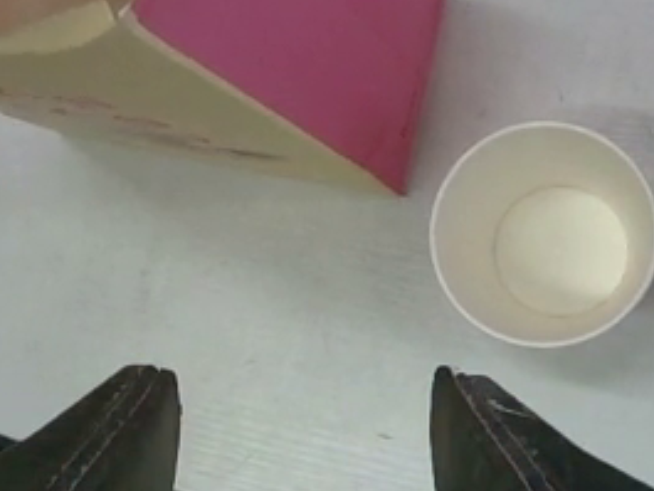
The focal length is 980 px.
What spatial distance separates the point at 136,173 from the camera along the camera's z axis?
1.758 ft

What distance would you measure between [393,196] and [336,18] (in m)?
0.156

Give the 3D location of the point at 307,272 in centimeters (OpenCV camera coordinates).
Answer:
(-1.0, 1.3, 50.1)

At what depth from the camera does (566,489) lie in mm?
89

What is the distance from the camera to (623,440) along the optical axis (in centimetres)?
44.8

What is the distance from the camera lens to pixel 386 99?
16.67 inches

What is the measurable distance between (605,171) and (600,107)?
0.072 meters

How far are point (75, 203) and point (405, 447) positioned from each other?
228 mm

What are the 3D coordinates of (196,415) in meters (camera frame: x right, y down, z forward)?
(-0.069, 0.089, 0.514)

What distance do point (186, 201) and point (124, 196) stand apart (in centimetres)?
3.8

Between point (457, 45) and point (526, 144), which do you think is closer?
point (526, 144)

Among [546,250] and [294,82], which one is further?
[546,250]

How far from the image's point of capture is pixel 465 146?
481mm

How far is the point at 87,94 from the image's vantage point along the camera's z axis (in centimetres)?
29.8

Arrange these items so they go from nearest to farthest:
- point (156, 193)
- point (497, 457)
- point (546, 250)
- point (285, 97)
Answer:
1. point (497, 457)
2. point (285, 97)
3. point (546, 250)
4. point (156, 193)

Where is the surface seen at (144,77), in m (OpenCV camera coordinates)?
(-0.051, -0.047, 0.270)

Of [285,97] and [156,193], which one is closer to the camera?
[285,97]

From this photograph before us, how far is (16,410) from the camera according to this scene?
1.798 feet

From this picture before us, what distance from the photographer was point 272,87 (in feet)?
1.000

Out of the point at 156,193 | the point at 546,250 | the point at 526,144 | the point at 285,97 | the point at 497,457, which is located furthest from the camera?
the point at 156,193

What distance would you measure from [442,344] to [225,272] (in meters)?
0.121

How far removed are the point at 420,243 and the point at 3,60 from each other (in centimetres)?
27.0

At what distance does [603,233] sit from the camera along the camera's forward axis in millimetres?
447
